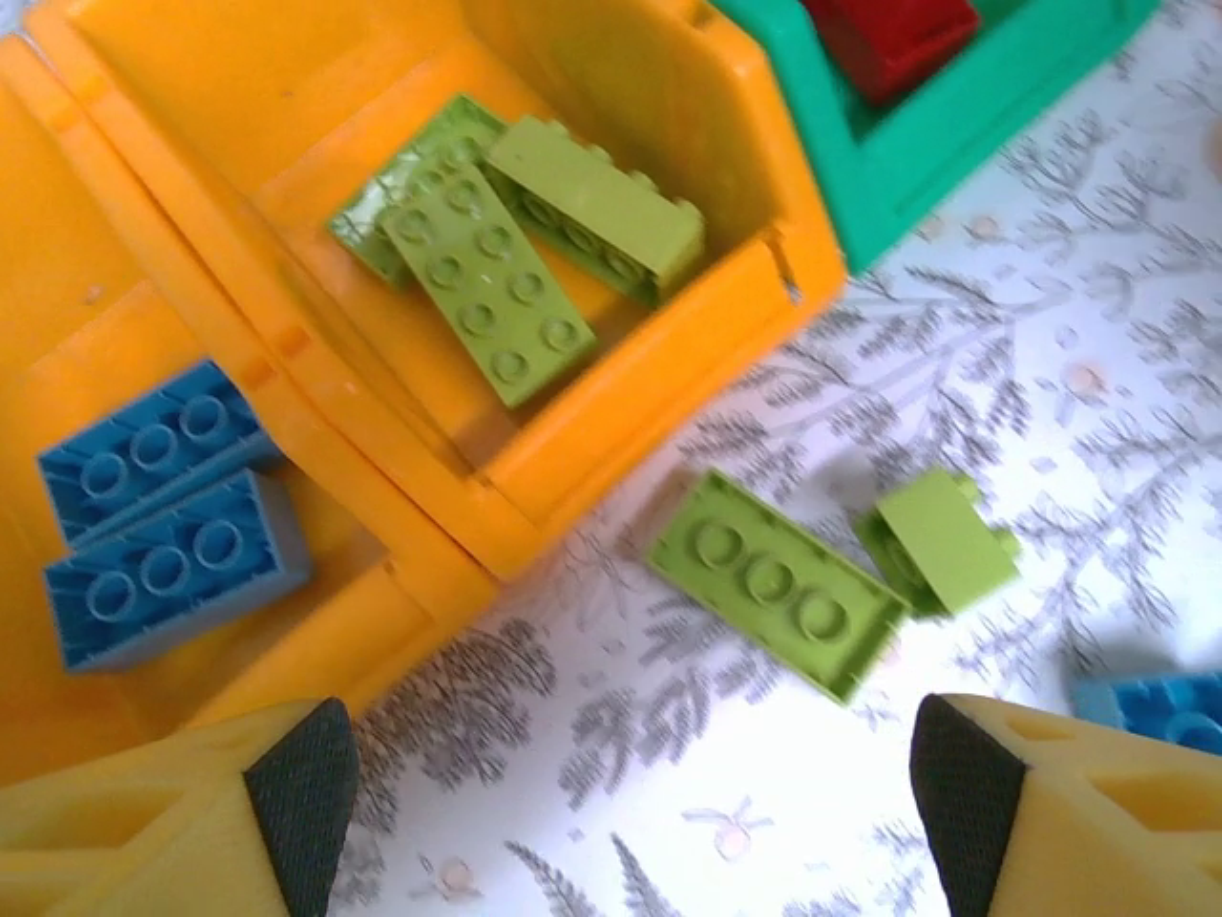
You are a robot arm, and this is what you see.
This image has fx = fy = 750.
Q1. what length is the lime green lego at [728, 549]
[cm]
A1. That's around 6.2 cm.

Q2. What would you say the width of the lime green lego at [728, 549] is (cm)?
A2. 3.1 cm wide.

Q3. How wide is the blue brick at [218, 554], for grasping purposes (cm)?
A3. 3.3 cm wide.

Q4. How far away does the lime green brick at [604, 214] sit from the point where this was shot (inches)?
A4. Its depth is about 7.9 in.

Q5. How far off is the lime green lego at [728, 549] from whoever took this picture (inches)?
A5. Close to 7.9 in.

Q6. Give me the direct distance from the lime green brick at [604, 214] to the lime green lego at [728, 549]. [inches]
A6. roughly 3.8 in

